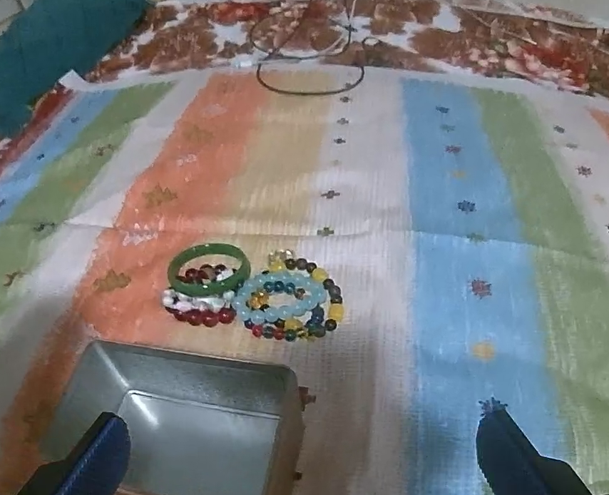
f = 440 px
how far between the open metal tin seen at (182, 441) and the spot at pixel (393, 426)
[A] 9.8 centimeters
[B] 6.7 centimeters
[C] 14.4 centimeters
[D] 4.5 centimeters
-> [C]
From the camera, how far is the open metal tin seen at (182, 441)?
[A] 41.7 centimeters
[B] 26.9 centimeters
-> [B]
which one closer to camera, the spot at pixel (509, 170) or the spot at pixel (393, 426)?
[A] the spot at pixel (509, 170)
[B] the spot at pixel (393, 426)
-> [B]
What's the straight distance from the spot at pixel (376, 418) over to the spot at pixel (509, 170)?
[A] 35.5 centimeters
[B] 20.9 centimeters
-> [A]
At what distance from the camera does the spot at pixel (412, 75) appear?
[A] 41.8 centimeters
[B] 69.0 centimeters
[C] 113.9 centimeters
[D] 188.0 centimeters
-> [B]
